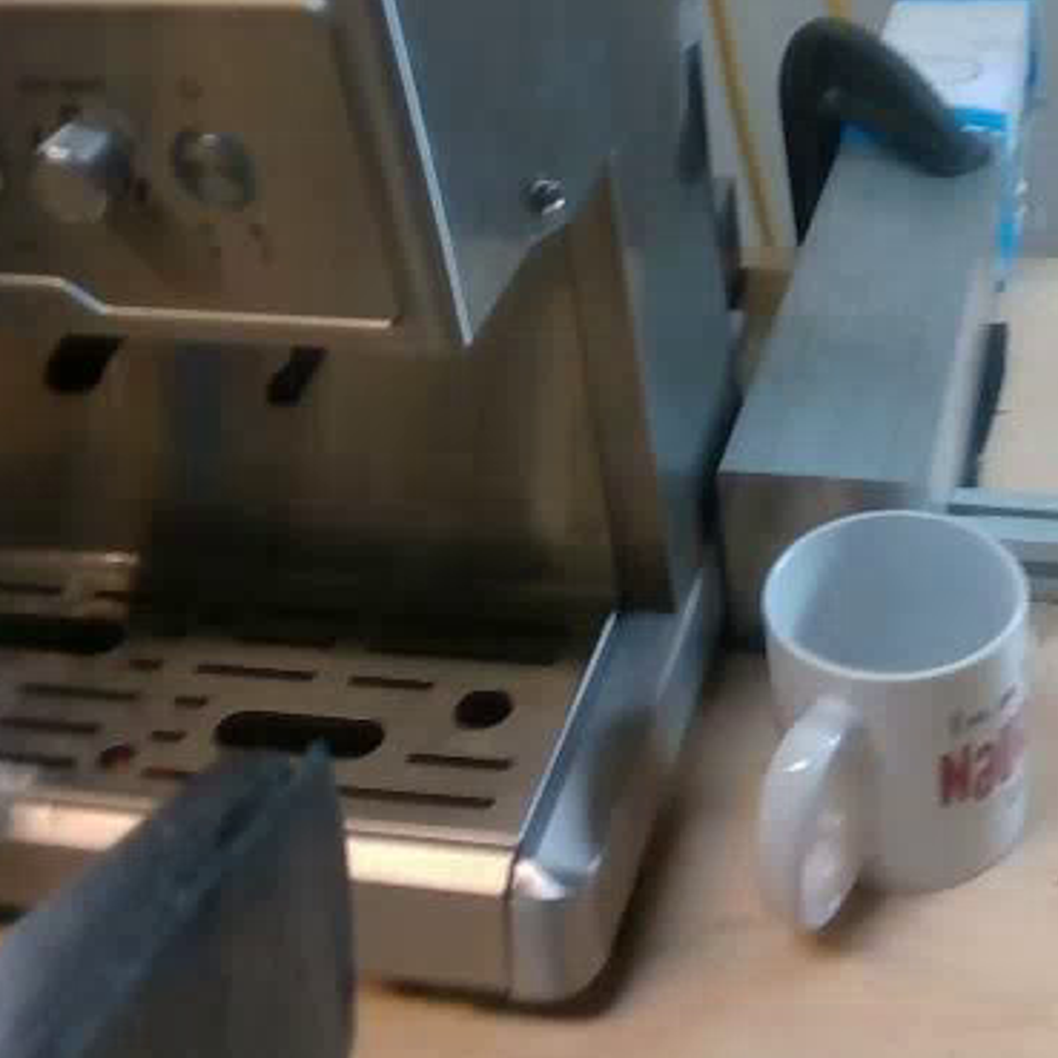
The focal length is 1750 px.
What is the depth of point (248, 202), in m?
0.399
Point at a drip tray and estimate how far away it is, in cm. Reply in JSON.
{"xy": [24, 701], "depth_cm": 58.2}
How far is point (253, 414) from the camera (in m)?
0.590
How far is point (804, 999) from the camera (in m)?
0.529
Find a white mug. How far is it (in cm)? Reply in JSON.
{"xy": [893, 609], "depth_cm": 58.3}
